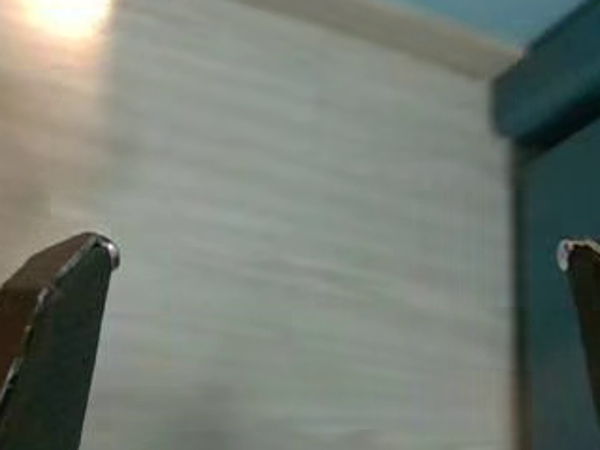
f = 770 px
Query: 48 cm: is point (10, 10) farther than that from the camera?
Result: Yes
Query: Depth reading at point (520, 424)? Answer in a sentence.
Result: Point (520, 424) sits 85.9 cm from the camera.
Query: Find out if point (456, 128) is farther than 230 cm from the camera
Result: No
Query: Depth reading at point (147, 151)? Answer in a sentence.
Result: Looking through the camera, point (147, 151) is about 78.0 cm away.
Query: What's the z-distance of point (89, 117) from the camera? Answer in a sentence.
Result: Along the camera's viewing axis, point (89, 117) is 77.0 cm out.
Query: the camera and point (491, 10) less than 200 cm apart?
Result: Yes
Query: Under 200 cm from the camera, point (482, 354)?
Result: Yes
